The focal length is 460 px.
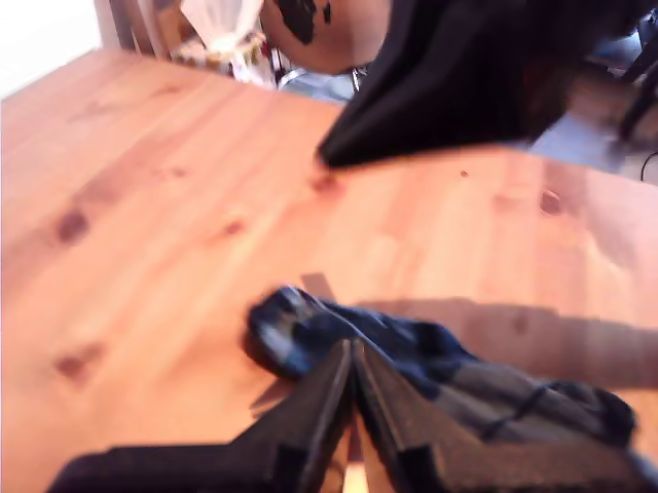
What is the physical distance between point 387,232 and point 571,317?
171mm

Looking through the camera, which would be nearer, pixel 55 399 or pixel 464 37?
pixel 464 37

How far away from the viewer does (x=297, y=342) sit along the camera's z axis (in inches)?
13.05

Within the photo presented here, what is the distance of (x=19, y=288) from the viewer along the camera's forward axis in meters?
0.36

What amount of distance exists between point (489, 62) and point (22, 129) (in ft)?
1.72

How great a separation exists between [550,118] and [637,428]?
25.5 cm

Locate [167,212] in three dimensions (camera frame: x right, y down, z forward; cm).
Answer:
(-16.1, -4.1, 43.4)

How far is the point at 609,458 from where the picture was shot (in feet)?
0.18

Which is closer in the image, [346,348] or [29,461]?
[346,348]

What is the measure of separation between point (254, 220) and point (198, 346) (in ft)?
0.46

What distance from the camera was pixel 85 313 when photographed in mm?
351

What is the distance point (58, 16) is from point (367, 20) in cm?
40.9

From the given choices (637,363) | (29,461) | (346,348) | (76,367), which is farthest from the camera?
(637,363)

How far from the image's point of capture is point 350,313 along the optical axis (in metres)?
0.36

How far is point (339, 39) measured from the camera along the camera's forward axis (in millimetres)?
716

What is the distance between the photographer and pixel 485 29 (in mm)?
160

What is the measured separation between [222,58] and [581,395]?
0.65 m

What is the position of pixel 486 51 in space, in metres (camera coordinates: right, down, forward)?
(0.051, -0.071, 0.162)

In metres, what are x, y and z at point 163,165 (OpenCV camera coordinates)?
(-0.181, -0.093, 0.481)

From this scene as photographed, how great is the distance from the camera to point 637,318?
0.39 m

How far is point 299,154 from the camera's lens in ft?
1.68

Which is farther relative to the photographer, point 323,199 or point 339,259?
point 323,199

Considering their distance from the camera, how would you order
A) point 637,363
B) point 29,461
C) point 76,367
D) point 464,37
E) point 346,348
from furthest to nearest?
point 637,363, point 76,367, point 29,461, point 464,37, point 346,348
